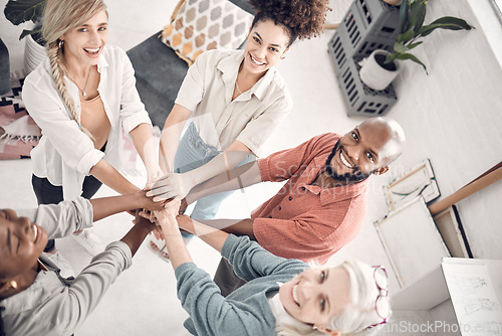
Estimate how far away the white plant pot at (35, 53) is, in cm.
232.6
